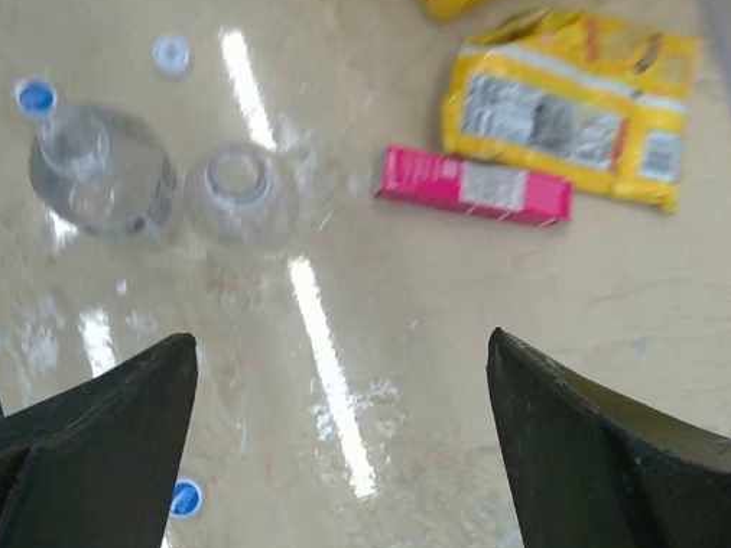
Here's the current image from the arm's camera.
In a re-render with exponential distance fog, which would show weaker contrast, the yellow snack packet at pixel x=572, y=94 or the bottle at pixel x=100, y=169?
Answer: the yellow snack packet
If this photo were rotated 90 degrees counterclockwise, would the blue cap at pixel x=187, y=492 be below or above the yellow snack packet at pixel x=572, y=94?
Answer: below
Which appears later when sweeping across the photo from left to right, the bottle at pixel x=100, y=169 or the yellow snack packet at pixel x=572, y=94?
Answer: the yellow snack packet
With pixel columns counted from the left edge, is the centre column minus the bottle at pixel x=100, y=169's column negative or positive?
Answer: positive
